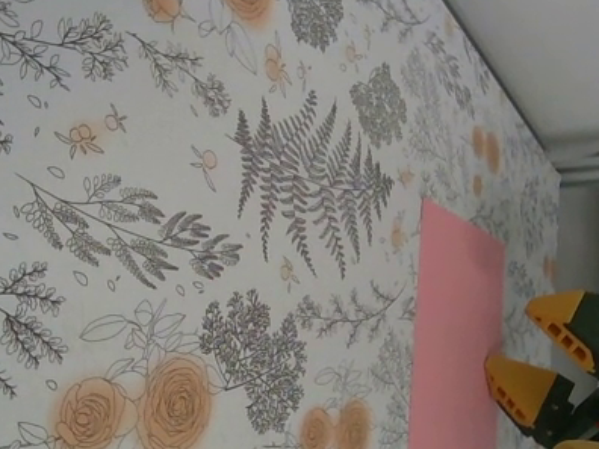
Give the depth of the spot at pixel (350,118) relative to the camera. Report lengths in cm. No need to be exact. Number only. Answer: 36
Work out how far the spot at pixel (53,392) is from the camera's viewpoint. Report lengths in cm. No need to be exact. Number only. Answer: 19
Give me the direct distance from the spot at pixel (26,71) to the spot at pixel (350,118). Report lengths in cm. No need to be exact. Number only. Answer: 21
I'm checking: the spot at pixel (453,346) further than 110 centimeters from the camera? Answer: No
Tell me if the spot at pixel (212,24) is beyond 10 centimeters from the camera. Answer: Yes
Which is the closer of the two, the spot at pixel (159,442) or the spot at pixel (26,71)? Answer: spot at pixel (26,71)
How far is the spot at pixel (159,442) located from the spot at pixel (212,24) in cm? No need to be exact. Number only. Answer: 18
